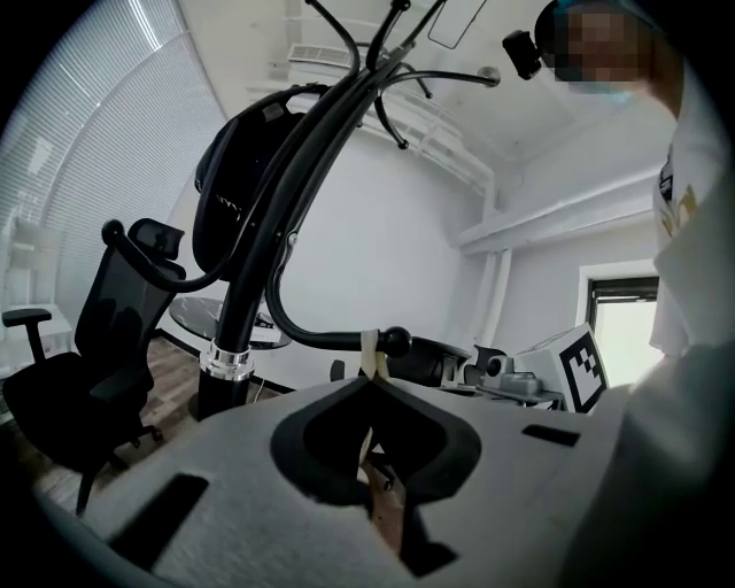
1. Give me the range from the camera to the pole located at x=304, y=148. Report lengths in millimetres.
132 millimetres
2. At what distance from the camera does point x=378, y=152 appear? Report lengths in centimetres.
162.6 centimetres
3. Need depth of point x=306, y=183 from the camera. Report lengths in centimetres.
13.4 centimetres
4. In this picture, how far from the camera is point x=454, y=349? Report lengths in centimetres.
56.2 centimetres
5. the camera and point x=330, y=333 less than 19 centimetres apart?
yep
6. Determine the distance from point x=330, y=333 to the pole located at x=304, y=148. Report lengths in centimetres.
17.0 centimetres
